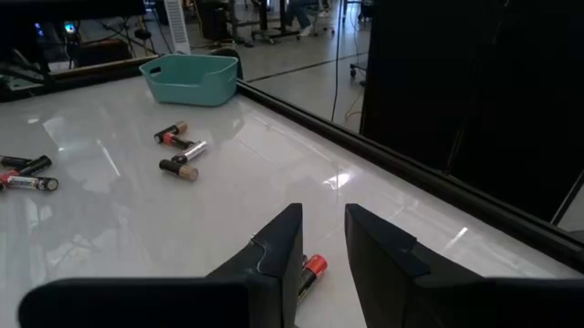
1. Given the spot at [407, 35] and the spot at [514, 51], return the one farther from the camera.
The spot at [407, 35].
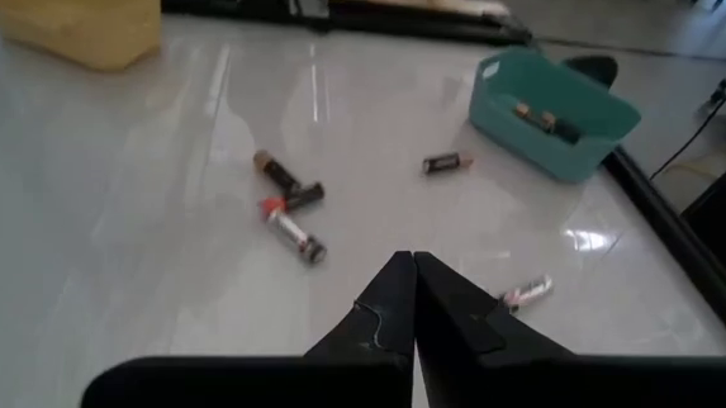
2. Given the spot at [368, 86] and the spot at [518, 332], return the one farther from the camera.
The spot at [368, 86].
